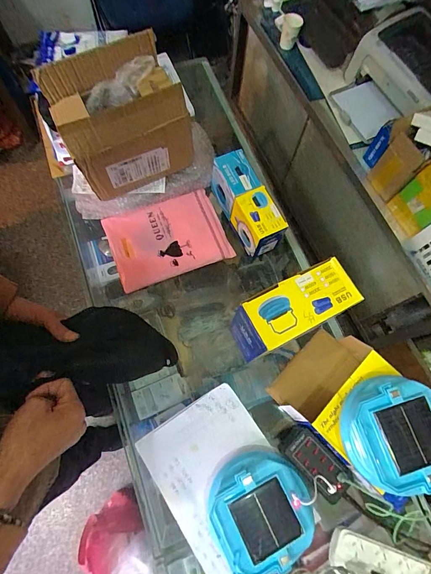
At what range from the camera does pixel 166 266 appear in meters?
0.73

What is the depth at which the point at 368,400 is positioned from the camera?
1.725 ft

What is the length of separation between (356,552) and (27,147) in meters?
2.20

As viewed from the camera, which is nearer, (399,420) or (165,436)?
(399,420)

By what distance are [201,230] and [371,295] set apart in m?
0.81

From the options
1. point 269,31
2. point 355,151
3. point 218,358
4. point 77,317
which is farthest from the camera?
point 269,31

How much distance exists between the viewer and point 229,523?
532mm

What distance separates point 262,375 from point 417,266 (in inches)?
23.07

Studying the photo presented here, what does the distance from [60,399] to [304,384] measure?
0.47m

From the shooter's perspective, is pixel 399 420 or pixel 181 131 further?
pixel 181 131

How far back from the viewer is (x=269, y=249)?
29.00 inches

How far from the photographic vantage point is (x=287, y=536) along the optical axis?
1.727ft

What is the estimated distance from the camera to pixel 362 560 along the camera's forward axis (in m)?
0.55

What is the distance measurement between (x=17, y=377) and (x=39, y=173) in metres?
1.67

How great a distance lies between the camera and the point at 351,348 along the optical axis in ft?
2.22

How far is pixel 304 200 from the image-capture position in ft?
5.08

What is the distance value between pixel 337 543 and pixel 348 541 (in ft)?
0.06

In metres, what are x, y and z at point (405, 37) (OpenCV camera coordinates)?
(0.618, -0.811, 1.075)

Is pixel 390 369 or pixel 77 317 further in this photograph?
pixel 390 369

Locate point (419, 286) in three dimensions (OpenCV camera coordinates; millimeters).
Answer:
(643, -1, 1040)

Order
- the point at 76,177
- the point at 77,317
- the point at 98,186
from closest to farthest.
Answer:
the point at 77,317
the point at 98,186
the point at 76,177

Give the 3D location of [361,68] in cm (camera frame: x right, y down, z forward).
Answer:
(50.2, -75.5, 113.9)

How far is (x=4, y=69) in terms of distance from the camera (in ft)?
4.93
